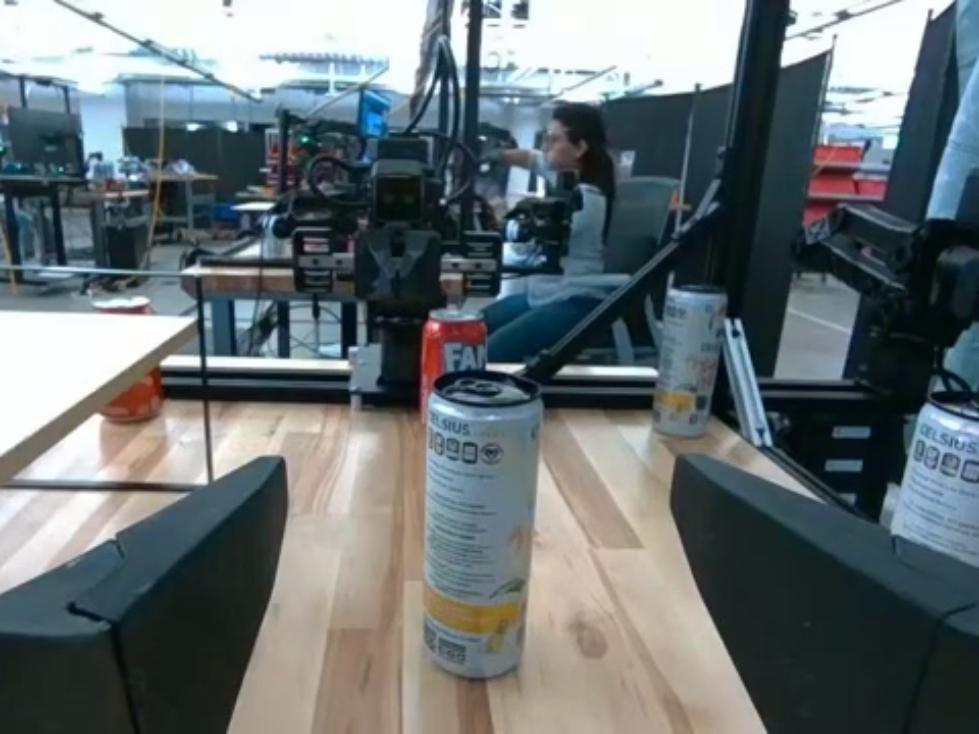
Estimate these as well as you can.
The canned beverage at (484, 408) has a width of 55 mm.
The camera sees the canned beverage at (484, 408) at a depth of 314 mm.
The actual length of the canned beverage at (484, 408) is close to 162 mm.
